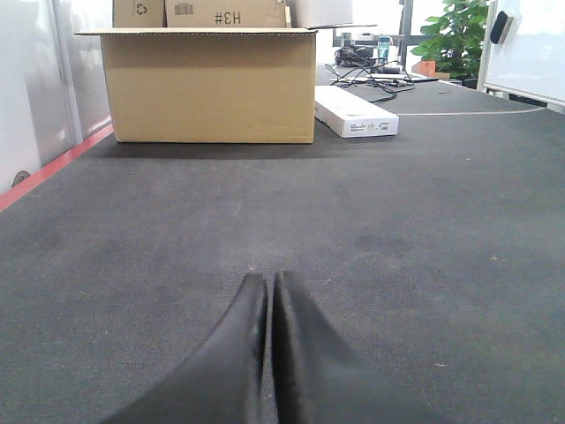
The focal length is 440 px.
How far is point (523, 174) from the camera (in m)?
0.789
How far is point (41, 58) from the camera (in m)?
0.914
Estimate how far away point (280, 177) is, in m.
0.782
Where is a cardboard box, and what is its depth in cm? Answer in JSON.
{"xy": [183, 84], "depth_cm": 94.9}
